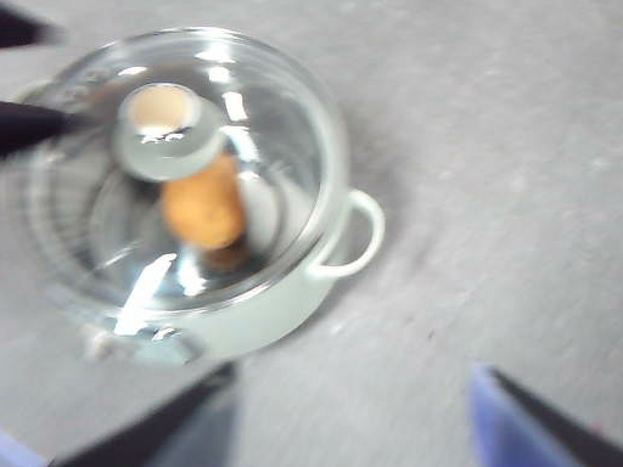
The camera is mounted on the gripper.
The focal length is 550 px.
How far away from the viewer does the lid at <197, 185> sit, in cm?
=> 42.0 centimeters
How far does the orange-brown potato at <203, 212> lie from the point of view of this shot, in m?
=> 0.424 meters
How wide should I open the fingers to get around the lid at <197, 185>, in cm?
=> 23.3 centimeters
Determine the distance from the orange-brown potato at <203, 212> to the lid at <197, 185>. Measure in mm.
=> 21 millimeters
